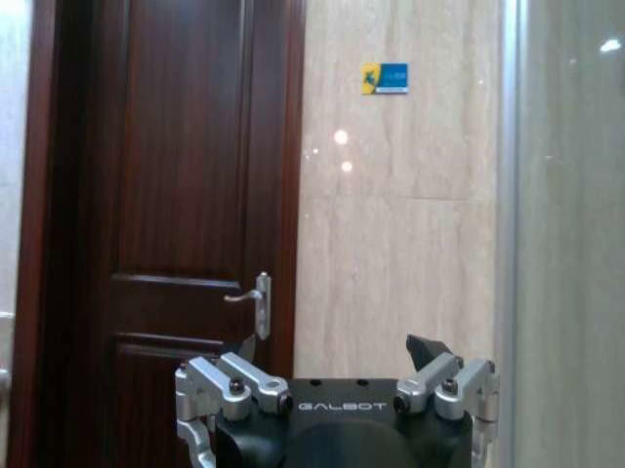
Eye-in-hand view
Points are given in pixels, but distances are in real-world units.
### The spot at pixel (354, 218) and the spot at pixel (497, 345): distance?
415 millimeters

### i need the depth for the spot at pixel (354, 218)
838 millimeters

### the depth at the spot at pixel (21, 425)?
891 millimeters

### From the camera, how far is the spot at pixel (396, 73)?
847 millimeters

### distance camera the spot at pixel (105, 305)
1006 millimeters

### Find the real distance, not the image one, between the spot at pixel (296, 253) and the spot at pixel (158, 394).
568 millimeters

